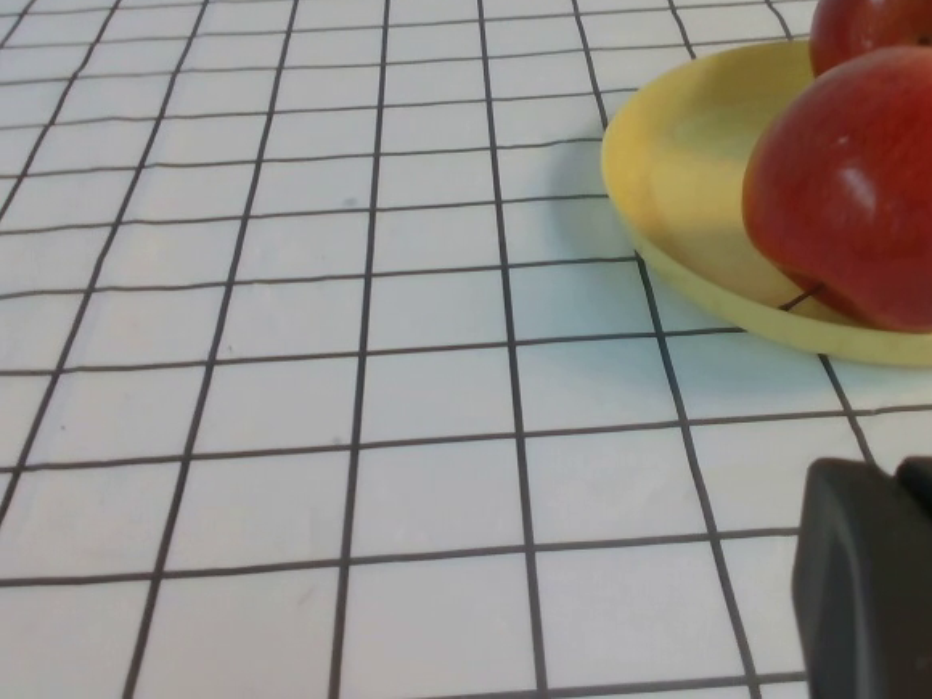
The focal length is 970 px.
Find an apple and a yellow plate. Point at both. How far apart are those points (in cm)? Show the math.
Apple: pixel (886, 183), depth ≈ 24.8 cm
Yellow plate: pixel (678, 143), depth ≈ 37.5 cm
Gap in the image plane ≈ 4.5 cm
Depth gap = 37.5 - 24.8 = 12.7 cm
Straight-line distance = √(gap in the image plane² + depth gap²) = √(4.5² + 12.7²) = 13.5 cm
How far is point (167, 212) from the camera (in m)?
0.363
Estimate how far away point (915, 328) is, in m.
0.272
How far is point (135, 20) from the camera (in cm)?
48.6
